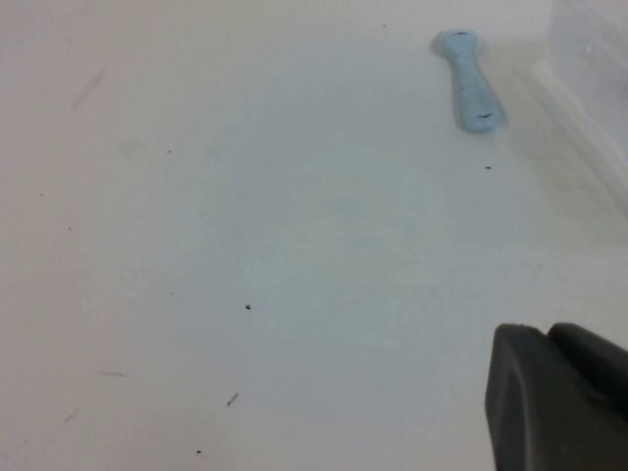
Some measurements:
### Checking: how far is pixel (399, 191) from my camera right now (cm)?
34.9 cm

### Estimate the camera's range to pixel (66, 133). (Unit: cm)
40.5 cm

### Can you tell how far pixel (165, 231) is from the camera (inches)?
13.2 in

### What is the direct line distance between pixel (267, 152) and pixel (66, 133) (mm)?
140 mm

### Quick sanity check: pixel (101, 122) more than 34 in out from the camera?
nope

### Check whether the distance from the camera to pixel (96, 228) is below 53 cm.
yep

